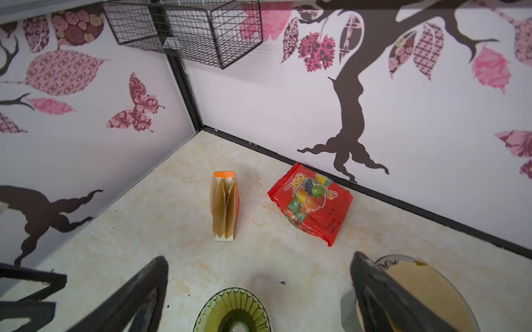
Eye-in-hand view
1. Express the dripper's location in a fingertip-centered frame whose axes match the camera (x forward, y left, z up). Units: mm.
(190, 37, -172)
